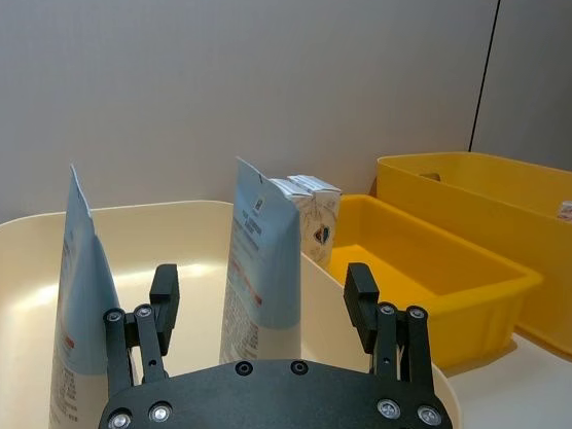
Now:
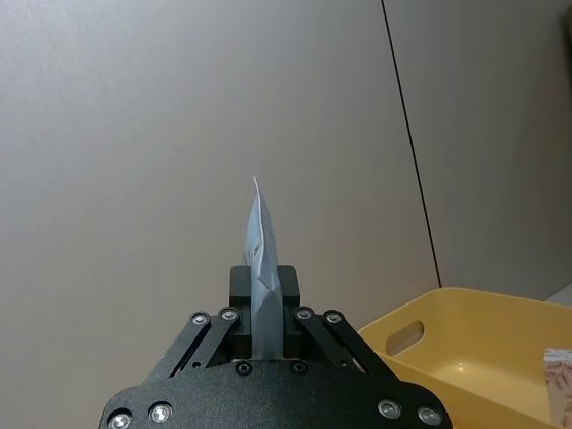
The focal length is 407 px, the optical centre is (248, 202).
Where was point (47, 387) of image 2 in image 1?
[82, 78]
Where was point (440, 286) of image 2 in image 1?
[469, 152]
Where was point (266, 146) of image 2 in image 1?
out of view
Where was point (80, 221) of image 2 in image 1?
out of view
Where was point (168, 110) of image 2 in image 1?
out of view
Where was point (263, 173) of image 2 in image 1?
out of view
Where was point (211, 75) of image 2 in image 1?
out of view
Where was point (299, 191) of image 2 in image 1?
out of view
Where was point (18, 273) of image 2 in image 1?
out of view
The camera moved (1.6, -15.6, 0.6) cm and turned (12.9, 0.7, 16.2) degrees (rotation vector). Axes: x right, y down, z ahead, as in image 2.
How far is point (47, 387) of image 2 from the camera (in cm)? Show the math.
Same point in image 1: (82, 78)
Lens distortion: small
Without the rotation = (82, 78) rotated by (-12.9, -0.7, -16.2) degrees = (66, 222)
Shift in y = 222 - 387 = -165 px
Pixels from centre = 222 - 202 = 20 px
Depth = (focal length · move down - pixels from centre · move ahead) / shift = (407 · (-15.6) - 20 · 0.6) / (-165) = (-6349.2 - 12) / (-165) = -6361.2 / (-165) = 38.6 cm
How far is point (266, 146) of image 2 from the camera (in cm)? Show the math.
Same point in image 1: out of view, so can't triangulate
Depth by eye ≈ 48.1 cm
